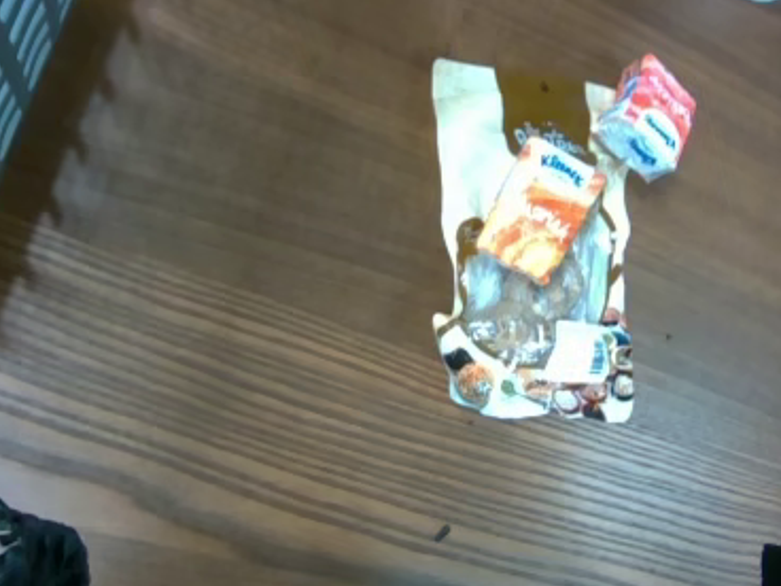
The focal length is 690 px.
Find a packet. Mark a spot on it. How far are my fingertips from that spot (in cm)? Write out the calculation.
Where the fingertips would meet: at (424, 568), depth ≈ 9.5 cm
Packet: at (535, 340), depth ≈ 43.4 cm
Ahead = object depth - fingertip depth = 43.4 - 9.5 = 33.9 cm
Right of the fingertips ≈ 6.7 cm
Down from the fingertips ≈ -2.4 cm
Straight-line distance = √(ahead² + right² + down²) = √(33.9² + 6.7² + (-2.4)²) = 34.6 cm
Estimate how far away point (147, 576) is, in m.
0.386
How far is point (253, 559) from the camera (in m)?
0.405
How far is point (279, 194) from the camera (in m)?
0.407
